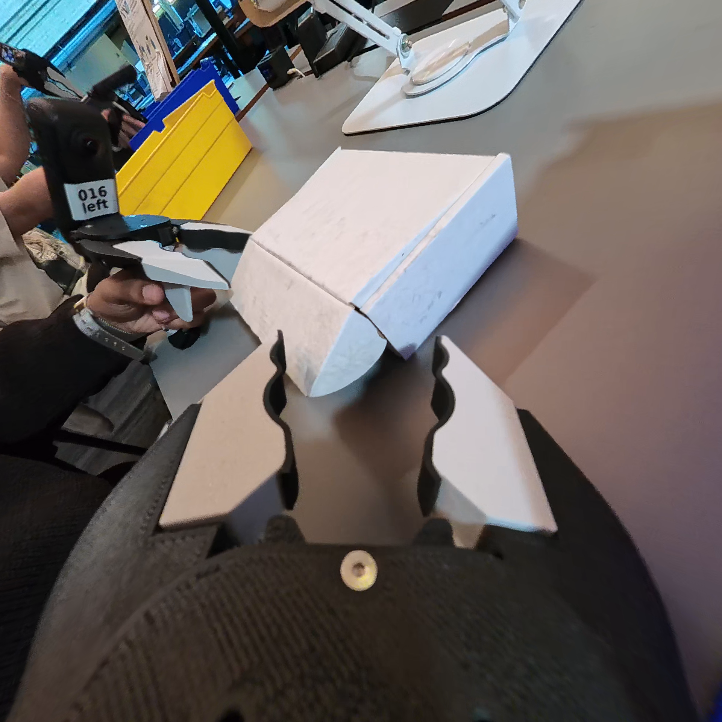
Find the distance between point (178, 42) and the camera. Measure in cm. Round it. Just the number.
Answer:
332
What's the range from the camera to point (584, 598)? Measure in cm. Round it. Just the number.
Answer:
5
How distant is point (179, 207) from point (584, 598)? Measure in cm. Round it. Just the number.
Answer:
63
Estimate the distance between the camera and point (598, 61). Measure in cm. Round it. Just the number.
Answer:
22
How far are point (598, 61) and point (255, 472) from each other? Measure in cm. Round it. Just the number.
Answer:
35
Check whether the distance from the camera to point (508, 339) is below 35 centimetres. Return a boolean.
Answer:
True
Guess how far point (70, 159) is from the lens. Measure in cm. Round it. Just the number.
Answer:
23
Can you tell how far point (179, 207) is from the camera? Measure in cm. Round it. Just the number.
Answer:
49
